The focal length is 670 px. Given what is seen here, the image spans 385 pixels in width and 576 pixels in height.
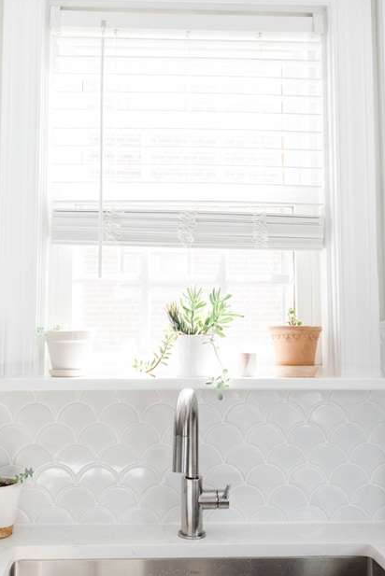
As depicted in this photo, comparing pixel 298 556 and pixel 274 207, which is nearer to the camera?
pixel 298 556

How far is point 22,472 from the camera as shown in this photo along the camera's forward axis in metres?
1.65

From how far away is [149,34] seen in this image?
1.80 m

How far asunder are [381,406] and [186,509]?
558mm

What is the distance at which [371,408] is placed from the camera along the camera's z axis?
1.74m

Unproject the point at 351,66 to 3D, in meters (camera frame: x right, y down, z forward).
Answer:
(0.42, -0.59, 1.77)

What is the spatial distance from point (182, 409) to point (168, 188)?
0.60m

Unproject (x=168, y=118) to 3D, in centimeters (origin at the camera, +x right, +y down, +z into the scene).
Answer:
(-6, -46, 179)

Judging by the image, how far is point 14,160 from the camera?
168 cm

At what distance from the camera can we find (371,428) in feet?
5.72

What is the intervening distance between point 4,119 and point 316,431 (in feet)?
3.67

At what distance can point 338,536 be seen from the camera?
5.36ft

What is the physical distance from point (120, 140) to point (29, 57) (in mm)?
318

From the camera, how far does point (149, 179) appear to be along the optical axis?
1.79 meters

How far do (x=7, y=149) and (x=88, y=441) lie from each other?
2.50 feet

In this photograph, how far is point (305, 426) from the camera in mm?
1728

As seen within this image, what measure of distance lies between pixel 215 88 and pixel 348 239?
1.80ft

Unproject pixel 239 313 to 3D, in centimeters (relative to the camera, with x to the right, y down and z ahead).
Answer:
(13, 7, 185)

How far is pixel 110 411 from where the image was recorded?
5.52 ft
